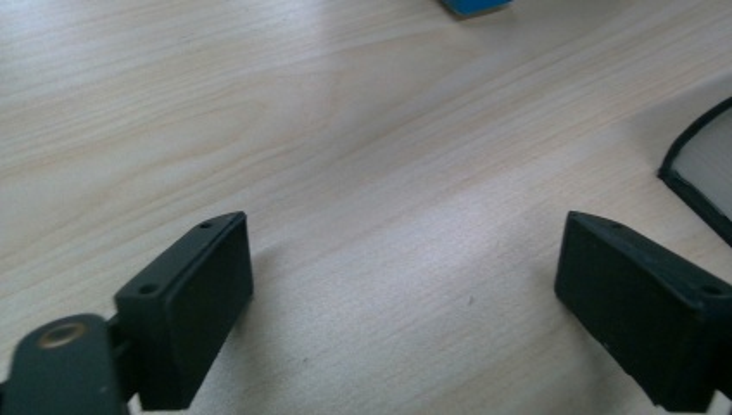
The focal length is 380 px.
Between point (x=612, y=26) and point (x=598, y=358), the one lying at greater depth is point (x=612, y=26).
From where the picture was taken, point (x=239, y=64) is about 14 cm away.
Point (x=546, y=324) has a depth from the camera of 10 cm.
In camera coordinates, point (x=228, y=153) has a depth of 12 cm.
